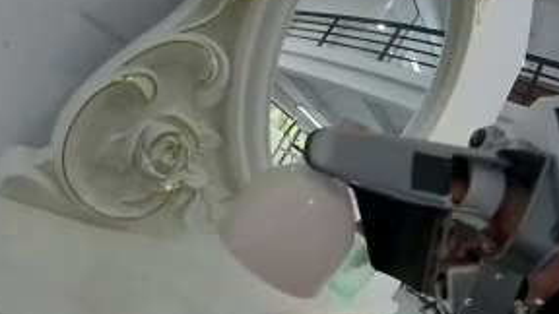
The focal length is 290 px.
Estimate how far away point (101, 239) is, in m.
0.223
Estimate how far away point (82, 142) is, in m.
0.194
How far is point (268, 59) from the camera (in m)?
0.273
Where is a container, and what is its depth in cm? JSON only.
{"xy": [286, 231], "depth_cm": 15.2}
